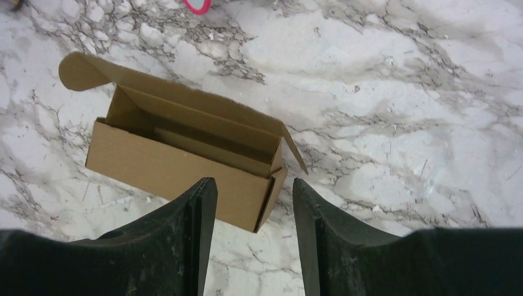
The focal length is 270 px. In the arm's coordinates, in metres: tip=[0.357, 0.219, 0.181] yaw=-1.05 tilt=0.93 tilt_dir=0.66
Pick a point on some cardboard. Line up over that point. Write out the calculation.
Cardboard: at (177, 135)
Where the gripper would land: (276, 175)
Offset right in the image: about -0.131 m
Offset up in the image: about 0.045 m
Image right, in the arm's axes = (cos(yaw), sin(yaw)) = (cos(-1.05), sin(-1.05)) = (0.498, -0.867)
Image up, in the arm's axes = (-sin(yaw), cos(yaw)) = (0.867, 0.498)
Move = offset right * image right + offset up * image up = -0.131 * (0.498, -0.867) + 0.045 * (0.867, 0.498) = (-0.026, 0.136) m
Goal = tip + move = (0.357, 0.219) + (-0.026, 0.136) = (0.331, 0.355) m
Distance to move = sqrt((-0.026)^2 + 0.136^2) = 0.138 m
Already lined up (within 0.02 m)? 0.138 >= 0.02, so no
